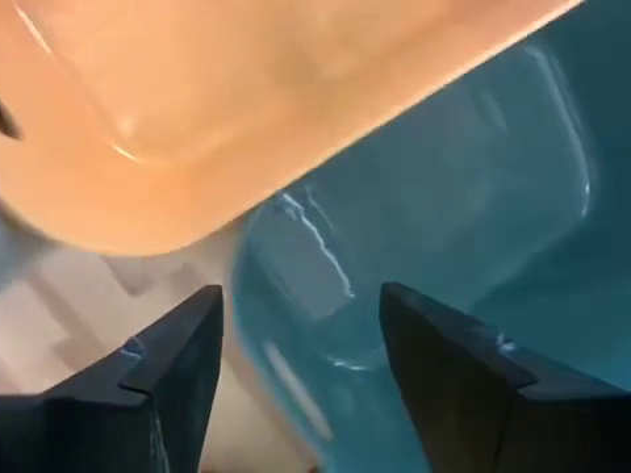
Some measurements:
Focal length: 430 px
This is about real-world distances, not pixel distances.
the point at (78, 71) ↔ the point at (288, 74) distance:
114 millimeters
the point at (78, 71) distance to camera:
212 millimeters
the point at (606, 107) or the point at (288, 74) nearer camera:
the point at (288, 74)
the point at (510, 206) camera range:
314 millimeters
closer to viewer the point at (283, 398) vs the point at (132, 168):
the point at (132, 168)
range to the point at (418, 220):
294 millimeters
